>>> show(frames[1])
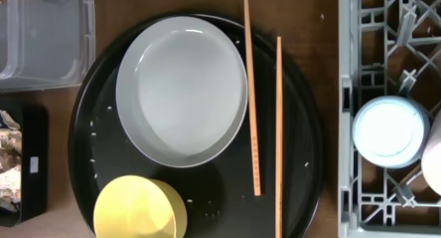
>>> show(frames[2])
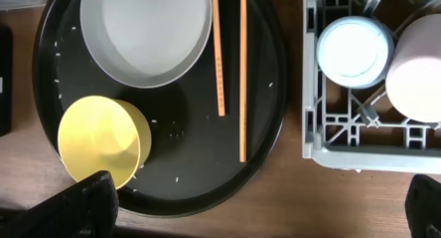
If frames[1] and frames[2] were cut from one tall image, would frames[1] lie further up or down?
up

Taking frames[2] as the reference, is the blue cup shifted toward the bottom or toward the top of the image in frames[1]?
toward the bottom

